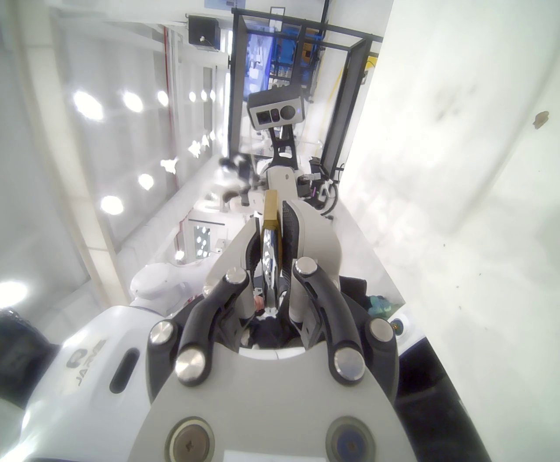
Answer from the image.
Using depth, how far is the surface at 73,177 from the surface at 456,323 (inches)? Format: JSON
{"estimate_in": 180.8}
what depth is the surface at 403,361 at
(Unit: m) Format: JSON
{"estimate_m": 0.587}
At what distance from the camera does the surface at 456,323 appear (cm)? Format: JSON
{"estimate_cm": 20.8}
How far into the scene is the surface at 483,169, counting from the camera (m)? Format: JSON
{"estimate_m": 0.199}
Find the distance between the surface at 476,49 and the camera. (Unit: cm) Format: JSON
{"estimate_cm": 20.9}
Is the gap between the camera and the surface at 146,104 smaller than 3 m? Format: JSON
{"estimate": false}
